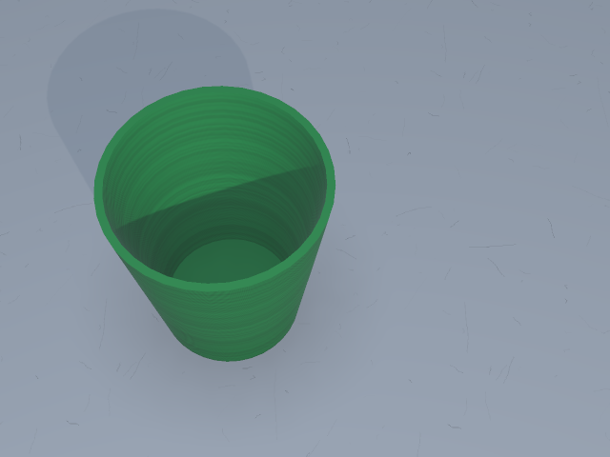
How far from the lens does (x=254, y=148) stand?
39.0 cm

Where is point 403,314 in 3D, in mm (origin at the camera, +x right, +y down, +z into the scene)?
(42, 37, 429)

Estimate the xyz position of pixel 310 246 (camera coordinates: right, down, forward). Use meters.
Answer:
(0.002, 0.006, 0.338)

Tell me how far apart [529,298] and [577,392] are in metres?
0.045

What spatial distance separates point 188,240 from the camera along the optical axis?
1.413ft

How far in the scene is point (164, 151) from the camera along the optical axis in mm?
384

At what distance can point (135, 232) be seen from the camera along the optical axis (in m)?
0.385

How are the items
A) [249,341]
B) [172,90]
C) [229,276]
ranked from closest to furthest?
1. [249,341]
2. [229,276]
3. [172,90]

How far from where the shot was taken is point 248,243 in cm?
44.1

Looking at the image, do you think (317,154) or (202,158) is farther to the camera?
(202,158)

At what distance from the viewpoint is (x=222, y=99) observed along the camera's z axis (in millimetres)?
372

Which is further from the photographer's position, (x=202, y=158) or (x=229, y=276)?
(x=229, y=276)

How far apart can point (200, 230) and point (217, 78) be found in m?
0.095

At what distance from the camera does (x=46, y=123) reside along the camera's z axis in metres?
0.477

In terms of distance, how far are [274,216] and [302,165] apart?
0.154 feet

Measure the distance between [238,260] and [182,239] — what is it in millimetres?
27

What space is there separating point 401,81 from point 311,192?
0.135m

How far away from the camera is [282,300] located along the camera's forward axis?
1.198 feet

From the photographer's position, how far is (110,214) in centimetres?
35.2

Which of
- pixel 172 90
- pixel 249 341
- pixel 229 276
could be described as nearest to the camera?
pixel 249 341

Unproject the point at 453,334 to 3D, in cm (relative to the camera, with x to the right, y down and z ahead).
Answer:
(6.3, 4.5, 42.4)

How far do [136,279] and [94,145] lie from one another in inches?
5.34
